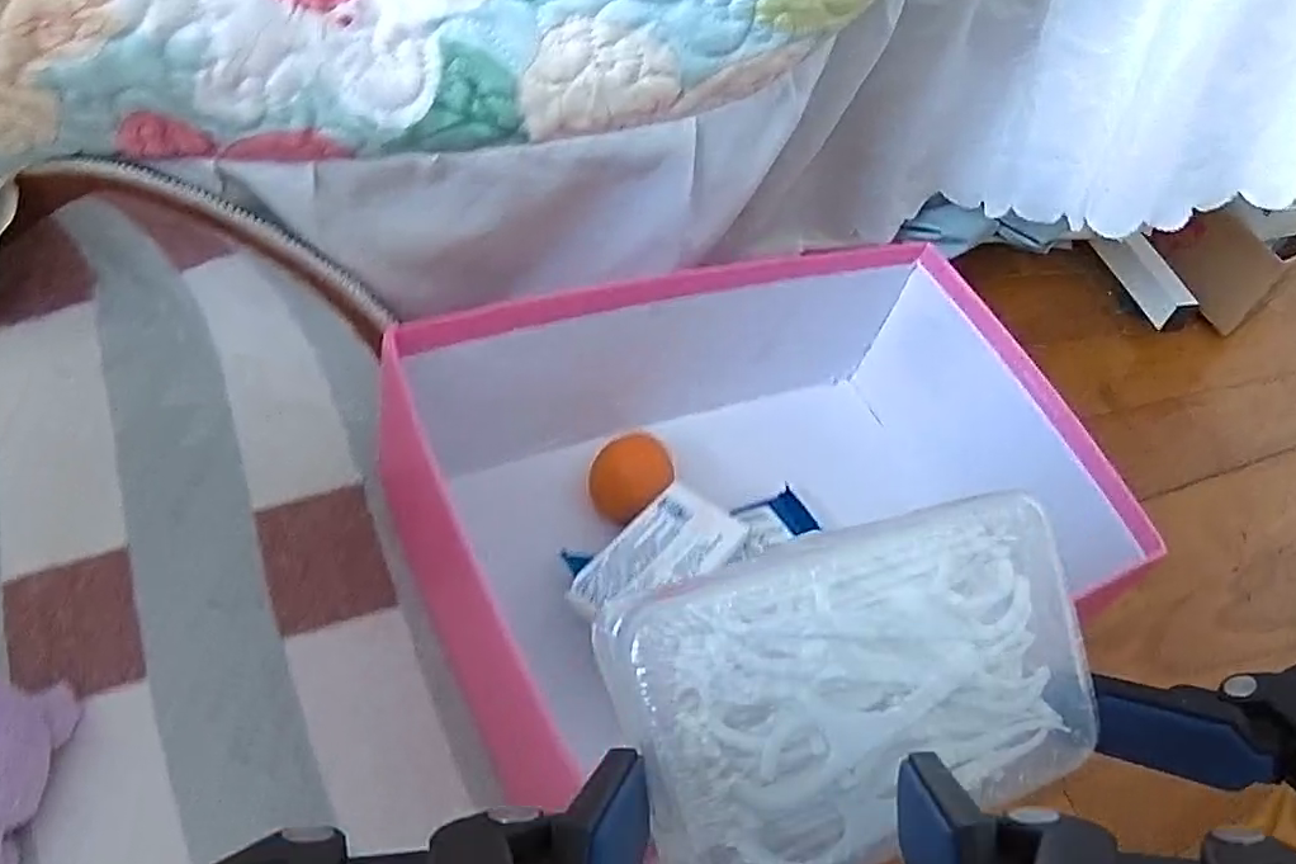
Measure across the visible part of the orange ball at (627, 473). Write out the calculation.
Actual span ≈ 4.3 cm
Edge pixels: (592, 504), (663, 443)
Span in pixels = √((663 - 592)² + (504 - 443)²) = 94 px
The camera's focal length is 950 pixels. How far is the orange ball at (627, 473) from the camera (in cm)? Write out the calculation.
Distance from the camera = focal length · actual span / span in pixels = 950 · 4.3 / 94 = 43.5 cm
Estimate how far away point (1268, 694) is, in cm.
16.2
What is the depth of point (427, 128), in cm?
32.6
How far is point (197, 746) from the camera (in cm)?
32.8
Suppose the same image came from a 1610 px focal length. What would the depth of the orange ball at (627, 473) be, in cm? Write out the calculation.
Distance from the camera = focal length · actual span / span in pixels = 1610 · 4.3 / 94 = 73.6 cm
